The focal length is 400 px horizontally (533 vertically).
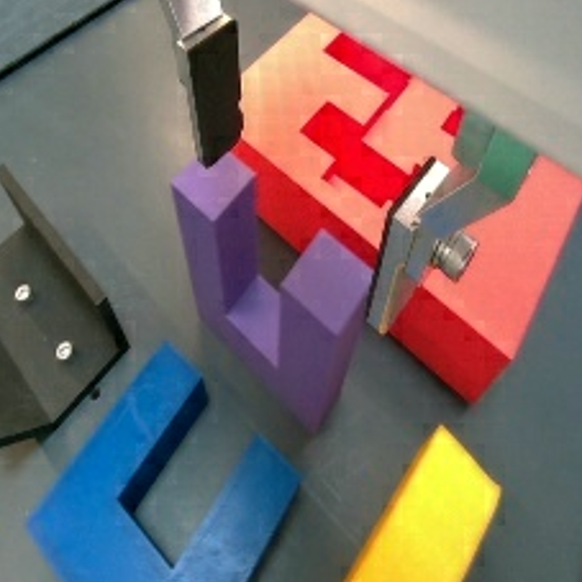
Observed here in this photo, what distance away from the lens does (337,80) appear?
0.997ft

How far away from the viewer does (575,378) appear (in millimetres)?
272

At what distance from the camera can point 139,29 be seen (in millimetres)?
413

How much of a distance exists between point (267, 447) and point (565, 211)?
0.706 ft

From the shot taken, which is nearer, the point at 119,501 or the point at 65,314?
the point at 119,501

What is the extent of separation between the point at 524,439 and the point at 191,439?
0.679 feet

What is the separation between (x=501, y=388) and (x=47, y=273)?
1.044 feet

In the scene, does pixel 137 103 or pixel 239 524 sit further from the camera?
pixel 137 103

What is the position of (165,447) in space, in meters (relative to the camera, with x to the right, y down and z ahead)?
(-0.072, 0.067, 0.224)

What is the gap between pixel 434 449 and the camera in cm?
20.9

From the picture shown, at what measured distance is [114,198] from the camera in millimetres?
317

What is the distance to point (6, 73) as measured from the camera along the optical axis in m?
0.378

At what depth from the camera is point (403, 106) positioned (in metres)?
0.308

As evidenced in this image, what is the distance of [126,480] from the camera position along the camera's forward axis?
201 millimetres

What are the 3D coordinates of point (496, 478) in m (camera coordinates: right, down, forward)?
(0.123, 0.084, 0.242)

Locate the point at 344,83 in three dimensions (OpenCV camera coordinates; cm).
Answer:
(4.0, -11.7, 30.4)

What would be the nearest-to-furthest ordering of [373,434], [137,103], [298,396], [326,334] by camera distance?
[326,334], [298,396], [373,434], [137,103]

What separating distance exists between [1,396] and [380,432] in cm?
22.8

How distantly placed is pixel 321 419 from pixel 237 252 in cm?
8.9

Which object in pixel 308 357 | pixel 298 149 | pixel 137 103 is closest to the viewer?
pixel 308 357

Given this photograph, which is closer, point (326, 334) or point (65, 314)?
point (326, 334)

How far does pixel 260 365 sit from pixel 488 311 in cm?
13.1

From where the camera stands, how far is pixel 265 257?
30.0 centimetres
